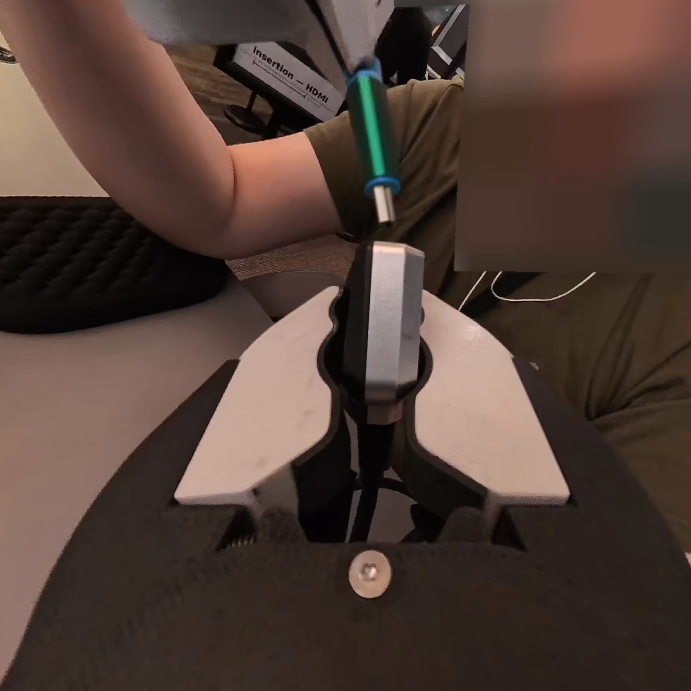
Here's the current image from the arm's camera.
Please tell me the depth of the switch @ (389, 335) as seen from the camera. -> around 87 mm
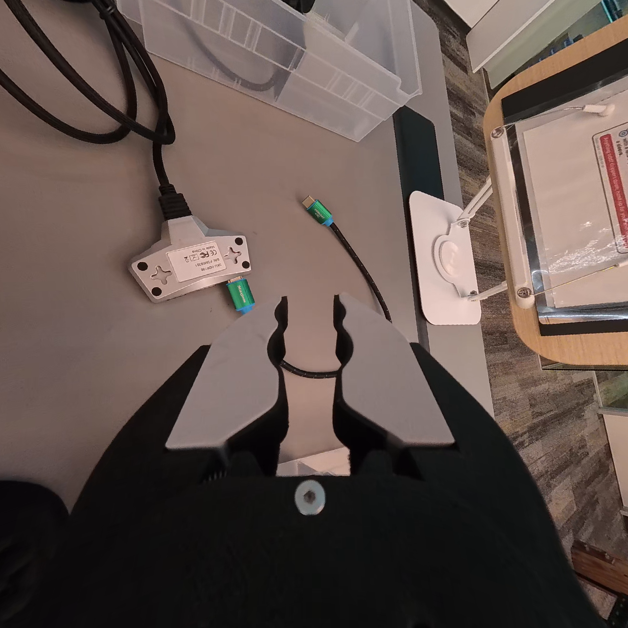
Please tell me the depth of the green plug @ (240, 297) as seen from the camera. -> around 245 mm
